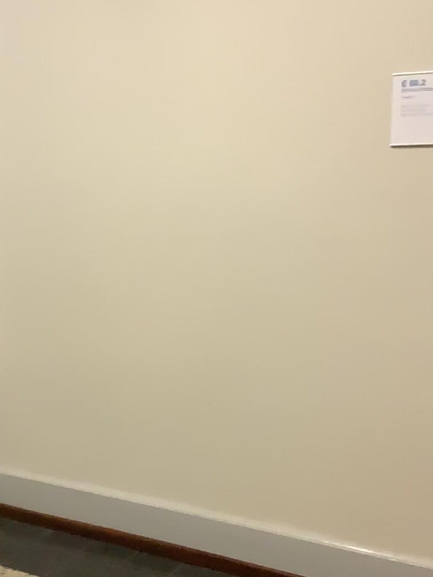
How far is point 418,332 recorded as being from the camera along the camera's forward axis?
9.26 feet

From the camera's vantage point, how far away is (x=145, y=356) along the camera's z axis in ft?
10.8

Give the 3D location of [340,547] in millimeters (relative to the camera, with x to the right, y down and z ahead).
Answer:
(421, 884, 3043)

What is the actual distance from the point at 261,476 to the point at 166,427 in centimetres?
41

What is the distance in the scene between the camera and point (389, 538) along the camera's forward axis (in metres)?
2.97

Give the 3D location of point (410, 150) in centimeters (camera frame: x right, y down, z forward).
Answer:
(59, -42, 275)

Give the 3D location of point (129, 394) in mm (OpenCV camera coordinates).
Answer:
(-333, 405, 3352)

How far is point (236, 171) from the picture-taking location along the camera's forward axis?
9.92ft

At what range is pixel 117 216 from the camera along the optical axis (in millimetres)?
3265

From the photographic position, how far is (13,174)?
3.45 meters

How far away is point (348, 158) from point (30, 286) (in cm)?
139

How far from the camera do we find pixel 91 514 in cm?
349

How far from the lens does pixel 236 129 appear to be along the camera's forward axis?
3.00m

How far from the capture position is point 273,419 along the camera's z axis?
310 centimetres

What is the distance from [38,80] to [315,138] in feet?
3.73
